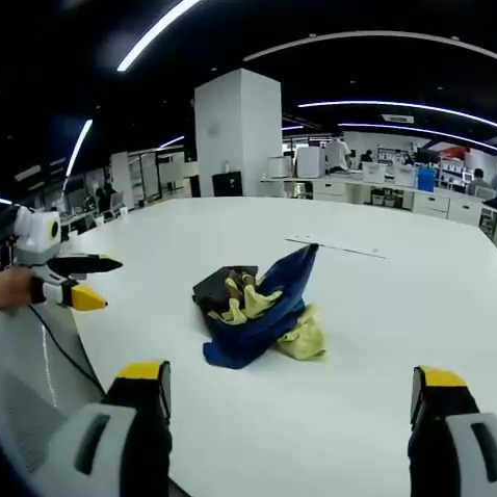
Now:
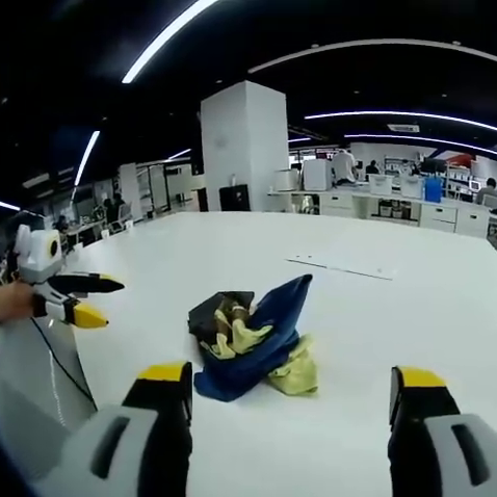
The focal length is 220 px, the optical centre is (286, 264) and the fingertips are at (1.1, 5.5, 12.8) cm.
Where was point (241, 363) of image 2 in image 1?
[251, 328]
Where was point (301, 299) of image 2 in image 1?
[308, 267]
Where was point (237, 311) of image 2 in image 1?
[248, 278]
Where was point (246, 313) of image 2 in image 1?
[254, 282]
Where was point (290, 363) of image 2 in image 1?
[299, 328]
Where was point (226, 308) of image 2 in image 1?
[235, 277]
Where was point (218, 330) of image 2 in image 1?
[231, 295]
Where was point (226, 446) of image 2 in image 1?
[237, 414]
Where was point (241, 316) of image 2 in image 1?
[252, 283]
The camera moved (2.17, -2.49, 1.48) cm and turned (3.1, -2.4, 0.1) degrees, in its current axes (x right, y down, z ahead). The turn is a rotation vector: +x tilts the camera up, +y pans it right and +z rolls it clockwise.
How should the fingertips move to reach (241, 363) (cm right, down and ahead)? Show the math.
In image 1: (251, 328)
Lens distortion: too large to triangulate
Depth by eye ~ 23.4 cm
Right of the camera ~ -5.2 cm
Down from the camera ~ 11.5 cm
From the fingertips = (right, down, depth) - fingertips = (-5.2, 11.5, 23.4) - (1.1, 5.5, 12.8) = (-6.3, 6.0, 10.6) cm
Between the fingers? no
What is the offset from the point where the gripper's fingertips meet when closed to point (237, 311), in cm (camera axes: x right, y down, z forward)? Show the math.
In image 1: (248, 278)
Lens distortion: too large to triangulate
Depth by eye ~ 26.8 cm
Right of the camera ~ -6.2 cm
Down from the camera ~ 5.9 cm
From the fingertips = (right, down, depth) - fingertips = (-6.2, 5.9, 26.8) - (1.1, 5.5, 12.8) = (-7.3, 0.4, 14.0) cm
Between the fingers? no
